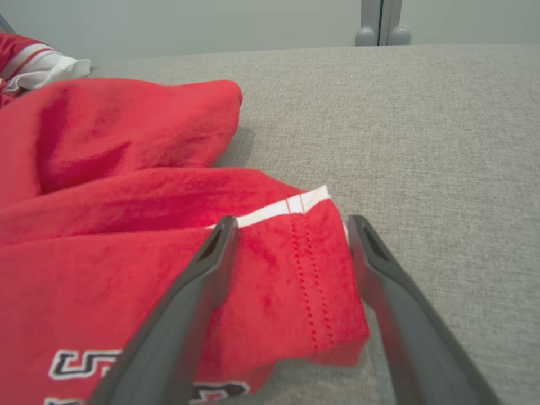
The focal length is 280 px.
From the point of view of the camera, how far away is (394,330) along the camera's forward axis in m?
0.066

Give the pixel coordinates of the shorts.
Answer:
(91, 225)

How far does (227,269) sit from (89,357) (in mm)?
48

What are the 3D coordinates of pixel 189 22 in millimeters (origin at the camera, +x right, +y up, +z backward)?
(-184, 415, -637)

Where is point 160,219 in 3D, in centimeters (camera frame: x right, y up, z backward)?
(-4.6, -0.7, -11.8)

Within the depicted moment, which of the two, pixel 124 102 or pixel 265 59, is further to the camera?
pixel 265 59

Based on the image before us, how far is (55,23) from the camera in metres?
0.732

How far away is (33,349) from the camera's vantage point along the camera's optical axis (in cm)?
8.4

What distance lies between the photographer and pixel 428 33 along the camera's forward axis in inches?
20.30

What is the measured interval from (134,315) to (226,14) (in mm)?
682

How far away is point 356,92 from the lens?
0.209 meters

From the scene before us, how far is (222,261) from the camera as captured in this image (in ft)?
0.289

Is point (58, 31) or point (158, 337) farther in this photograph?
point (58, 31)

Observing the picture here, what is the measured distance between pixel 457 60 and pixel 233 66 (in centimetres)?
20.1

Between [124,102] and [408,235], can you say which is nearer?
[408,235]

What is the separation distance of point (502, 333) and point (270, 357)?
0.304 ft

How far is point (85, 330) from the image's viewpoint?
86 millimetres

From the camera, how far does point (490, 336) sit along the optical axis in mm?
103
